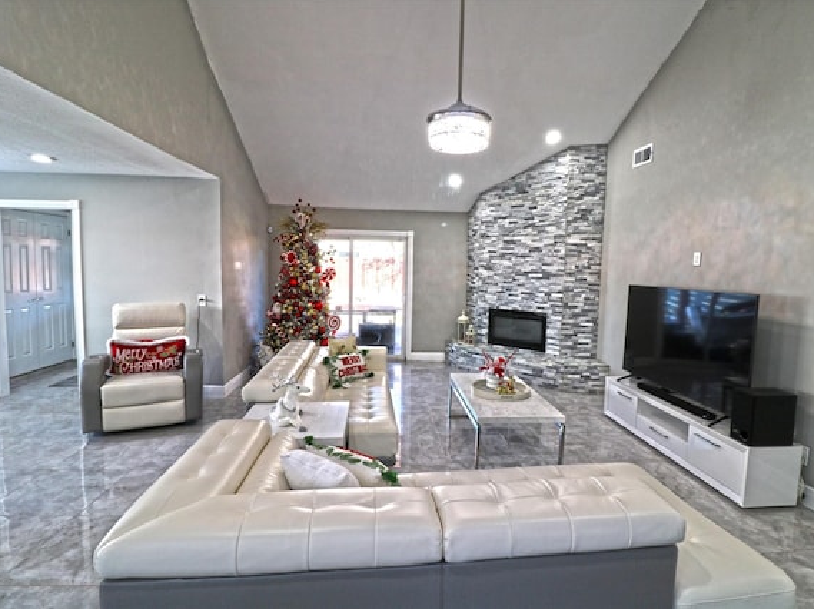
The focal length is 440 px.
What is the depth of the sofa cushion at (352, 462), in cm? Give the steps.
Edge pixels: (303, 445), (400, 483)
Physical span ~ 41.2 cm
Span in the image = sqrt((400 - 303)**2 + (483 - 445)**2) = 104 px
Depth = focal length * physical span / span in the image = 440 * 41.2 / 104 = 174.3 cm
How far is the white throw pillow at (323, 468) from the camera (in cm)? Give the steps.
Edge pixels: (283, 474), (353, 474)
Physical span ~ 26.1 cm
Span in the image = 353 - 283 = 70 px
Depth = focal length * physical span / span in the image = 440 * 26.1 / 70 = 164.1 cm
